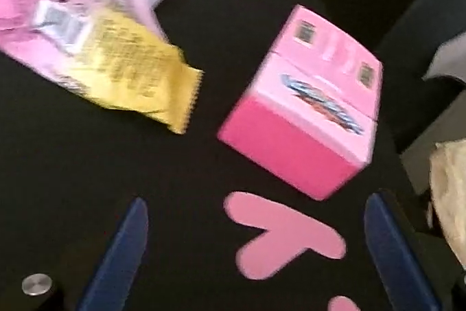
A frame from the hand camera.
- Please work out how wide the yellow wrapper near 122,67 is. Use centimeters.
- 4.3 centimeters.
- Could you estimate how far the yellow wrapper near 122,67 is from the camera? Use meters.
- 0.202 meters.
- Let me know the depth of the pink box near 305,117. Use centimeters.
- 20.8 centimeters.
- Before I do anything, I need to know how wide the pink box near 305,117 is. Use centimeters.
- 7.4 centimeters.
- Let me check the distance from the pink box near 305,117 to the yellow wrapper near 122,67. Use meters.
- 0.094 meters.
